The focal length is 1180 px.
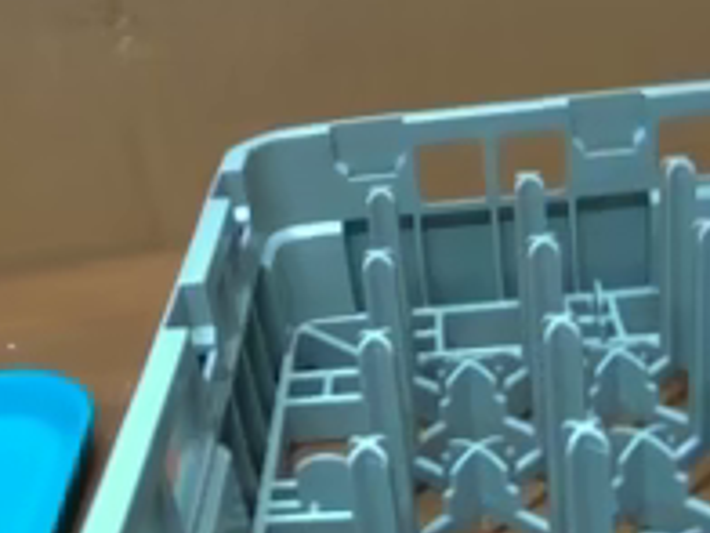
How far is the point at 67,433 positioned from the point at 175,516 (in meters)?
0.188

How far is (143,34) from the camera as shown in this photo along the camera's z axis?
590 mm

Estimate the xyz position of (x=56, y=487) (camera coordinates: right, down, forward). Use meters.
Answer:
(-0.110, 0.082, 0.428)

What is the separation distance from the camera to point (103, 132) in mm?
614

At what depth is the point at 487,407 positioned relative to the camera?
1.382 ft

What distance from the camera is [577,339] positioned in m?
0.322

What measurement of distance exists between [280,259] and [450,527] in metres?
0.138

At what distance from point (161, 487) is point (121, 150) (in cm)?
35.6

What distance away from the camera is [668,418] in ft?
1.357

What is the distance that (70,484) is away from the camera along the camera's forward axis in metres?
0.431

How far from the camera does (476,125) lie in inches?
18.12

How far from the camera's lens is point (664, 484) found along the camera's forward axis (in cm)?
37.3

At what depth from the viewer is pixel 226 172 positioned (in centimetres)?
44.0

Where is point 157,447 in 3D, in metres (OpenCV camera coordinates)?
(-0.049, 0.045, 0.289)

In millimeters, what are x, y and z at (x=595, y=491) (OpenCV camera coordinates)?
(57, 53, 282)

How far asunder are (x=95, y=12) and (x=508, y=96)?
0.696ft

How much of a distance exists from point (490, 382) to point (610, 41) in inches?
9.51
